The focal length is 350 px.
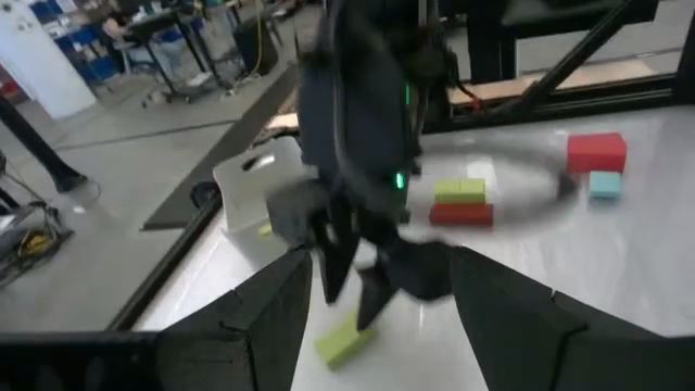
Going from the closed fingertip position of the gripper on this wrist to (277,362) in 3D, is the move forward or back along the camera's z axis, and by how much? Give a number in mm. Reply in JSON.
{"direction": "back", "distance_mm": 37}

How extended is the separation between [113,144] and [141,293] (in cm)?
448.5

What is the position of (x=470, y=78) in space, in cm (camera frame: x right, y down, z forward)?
(31.1, -31.2, 90.7)

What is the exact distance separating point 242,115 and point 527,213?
11.782 ft

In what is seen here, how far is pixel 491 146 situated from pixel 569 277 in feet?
0.840

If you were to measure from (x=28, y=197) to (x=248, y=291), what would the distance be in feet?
14.128

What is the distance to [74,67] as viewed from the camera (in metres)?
5.028

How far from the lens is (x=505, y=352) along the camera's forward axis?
0.250ft

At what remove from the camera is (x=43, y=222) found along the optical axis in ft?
9.658

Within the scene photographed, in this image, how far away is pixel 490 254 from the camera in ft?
1.264

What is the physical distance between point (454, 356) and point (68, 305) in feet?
8.347

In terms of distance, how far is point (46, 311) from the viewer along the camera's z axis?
2099 mm

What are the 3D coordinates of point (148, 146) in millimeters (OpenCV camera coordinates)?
(-2179, -572, 3760)

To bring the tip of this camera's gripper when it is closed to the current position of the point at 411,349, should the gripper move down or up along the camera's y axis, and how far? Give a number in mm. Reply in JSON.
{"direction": "down", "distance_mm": 121}

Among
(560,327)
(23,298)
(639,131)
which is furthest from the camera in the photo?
(23,298)

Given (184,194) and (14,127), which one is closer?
(184,194)

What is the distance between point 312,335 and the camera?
370 millimetres

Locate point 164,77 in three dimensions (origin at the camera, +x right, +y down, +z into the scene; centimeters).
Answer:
(-237.7, -155.2, 445.5)

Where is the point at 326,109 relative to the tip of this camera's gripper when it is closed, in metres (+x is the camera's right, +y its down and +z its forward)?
(-0.022, -0.064, 0.068)

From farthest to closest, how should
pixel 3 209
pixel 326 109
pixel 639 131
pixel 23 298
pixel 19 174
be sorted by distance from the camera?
pixel 19 174 > pixel 3 209 > pixel 23 298 > pixel 639 131 > pixel 326 109

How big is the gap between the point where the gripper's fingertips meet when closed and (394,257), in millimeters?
126

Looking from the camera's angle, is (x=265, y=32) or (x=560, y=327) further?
(x=265, y=32)

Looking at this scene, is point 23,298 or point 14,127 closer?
point 23,298

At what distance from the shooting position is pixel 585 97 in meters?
0.563

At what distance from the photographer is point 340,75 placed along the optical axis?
0.170 metres

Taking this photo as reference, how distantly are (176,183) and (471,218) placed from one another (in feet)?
9.607

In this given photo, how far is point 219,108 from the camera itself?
4.027 m
